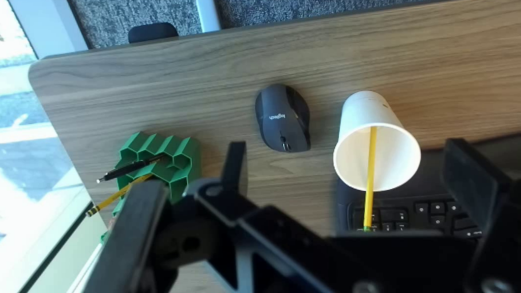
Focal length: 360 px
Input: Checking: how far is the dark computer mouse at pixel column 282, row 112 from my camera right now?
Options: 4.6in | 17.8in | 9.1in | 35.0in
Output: 17.8in
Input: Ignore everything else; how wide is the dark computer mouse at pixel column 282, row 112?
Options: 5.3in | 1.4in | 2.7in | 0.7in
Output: 2.7in
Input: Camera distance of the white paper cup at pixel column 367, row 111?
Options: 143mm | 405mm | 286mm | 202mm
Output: 405mm
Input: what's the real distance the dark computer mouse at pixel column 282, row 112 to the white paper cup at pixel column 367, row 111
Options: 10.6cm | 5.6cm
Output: 10.6cm
